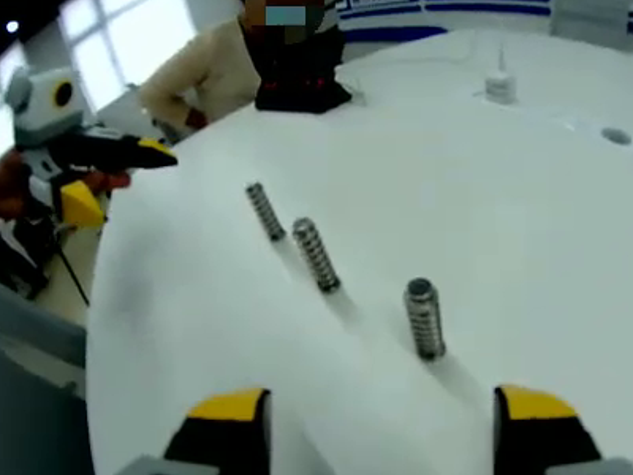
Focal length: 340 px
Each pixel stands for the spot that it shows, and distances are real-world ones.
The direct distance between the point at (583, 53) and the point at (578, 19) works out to 44.4 inches.
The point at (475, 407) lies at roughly 5.4 inches from the camera.
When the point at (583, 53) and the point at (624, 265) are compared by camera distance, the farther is the point at (583, 53).
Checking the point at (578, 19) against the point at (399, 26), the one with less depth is the point at (578, 19).
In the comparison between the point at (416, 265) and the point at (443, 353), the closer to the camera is the point at (443, 353).
